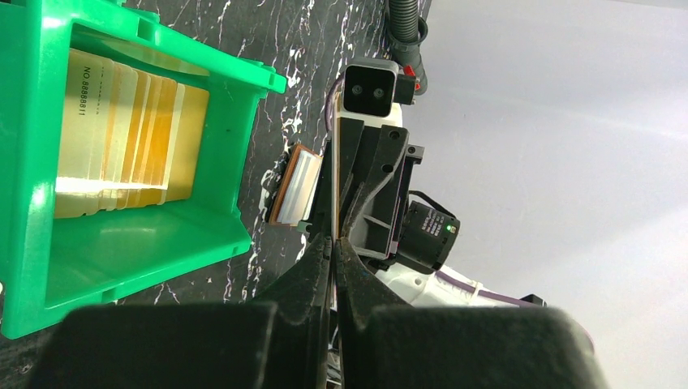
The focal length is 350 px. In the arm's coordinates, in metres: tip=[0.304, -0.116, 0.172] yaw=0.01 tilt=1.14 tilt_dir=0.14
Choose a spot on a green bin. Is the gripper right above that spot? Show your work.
Green bin: at (77, 262)
Where the gripper would land: (100, 155)
Offset right in the picture ≈ -0.051 m
Offset up in the picture ≈ -0.015 m
Picture right, in the arm's axes = (cos(yaw), sin(yaw)) = (cos(0.01), sin(0.01)) = (1.000, 0.010)
Picture up, in the arm's axes = (-sin(yaw), cos(yaw)) = (-0.010, 1.000)
Move = offset right × picture right + offset up × picture up = -0.051 × (1.000, 0.010) + (-0.015) × (-0.010, 1.000) = (-0.051, -0.016) m
New position = tip + move = (0.304, -0.116) + (-0.051, -0.016) = (0.253, -0.132) m
Length of the move = √((-0.051)² + (-0.016)²) = 0.053 m
Lined up (within 0.02 m)? 0.053 ≥ 0.02, so no
